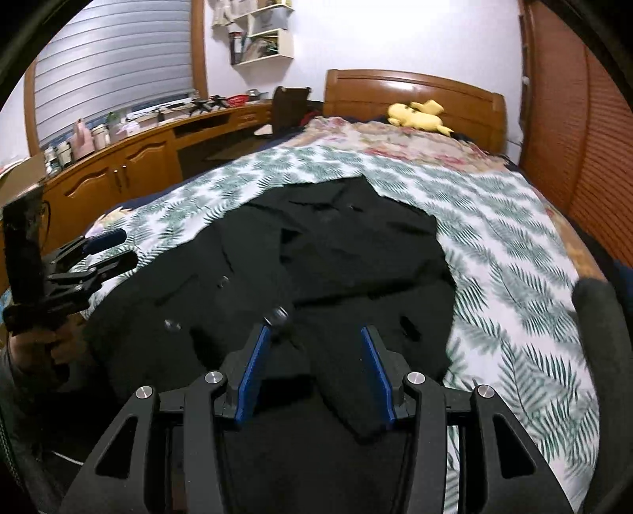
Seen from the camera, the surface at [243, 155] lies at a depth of 129.9 centimetres.
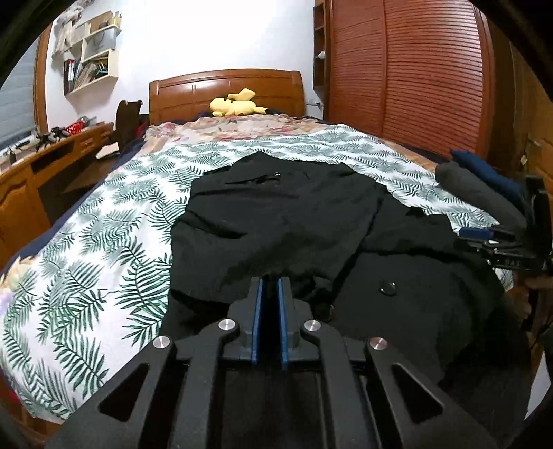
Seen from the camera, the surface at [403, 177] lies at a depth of 57.5 centimetres.
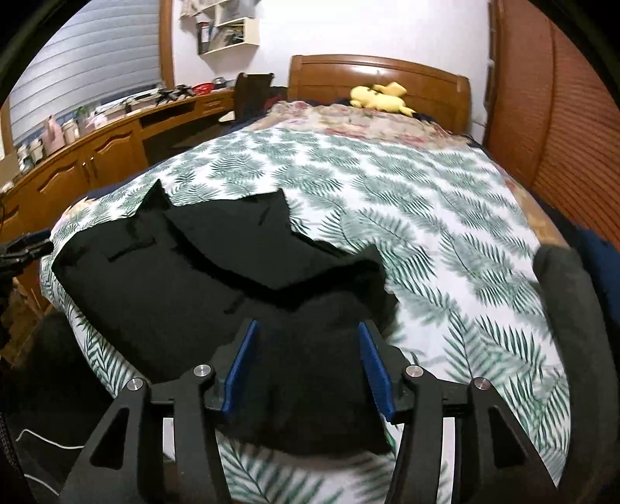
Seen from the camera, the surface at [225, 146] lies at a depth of 80.4 centimetres.
